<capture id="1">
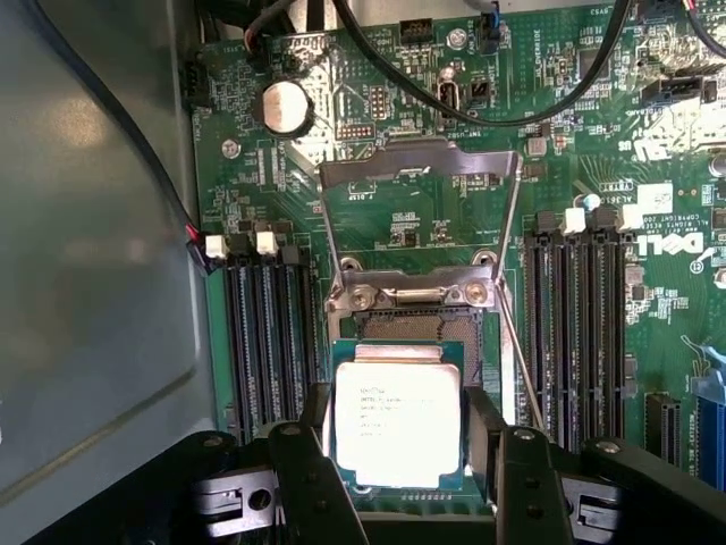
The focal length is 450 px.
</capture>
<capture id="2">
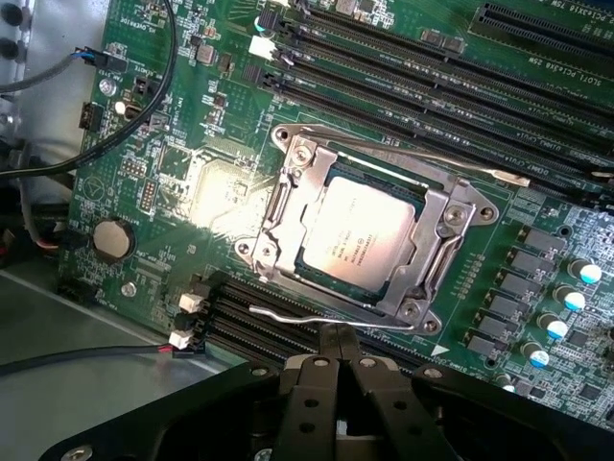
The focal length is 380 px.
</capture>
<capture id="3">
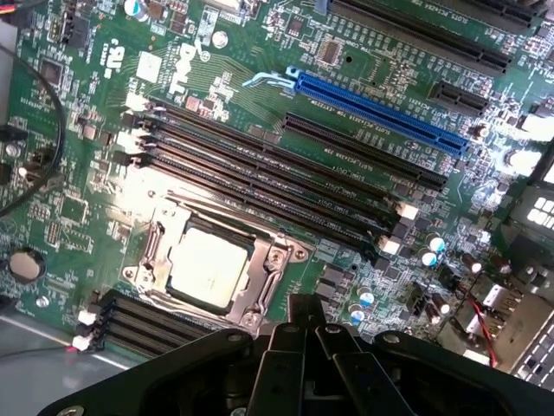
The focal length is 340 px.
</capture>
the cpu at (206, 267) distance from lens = 0.200 meters
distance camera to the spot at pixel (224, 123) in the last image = 0.184 meters
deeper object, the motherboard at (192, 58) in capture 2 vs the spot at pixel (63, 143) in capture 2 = the spot at pixel (63, 143) in capture 2
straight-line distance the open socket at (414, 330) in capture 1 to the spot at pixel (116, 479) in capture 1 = 0.114 meters
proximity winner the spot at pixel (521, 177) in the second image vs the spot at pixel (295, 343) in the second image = the spot at pixel (521, 177) in the second image
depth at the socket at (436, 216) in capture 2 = 0.155 meters
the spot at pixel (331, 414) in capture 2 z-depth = 0.082 meters
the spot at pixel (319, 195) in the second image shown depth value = 0.163 meters
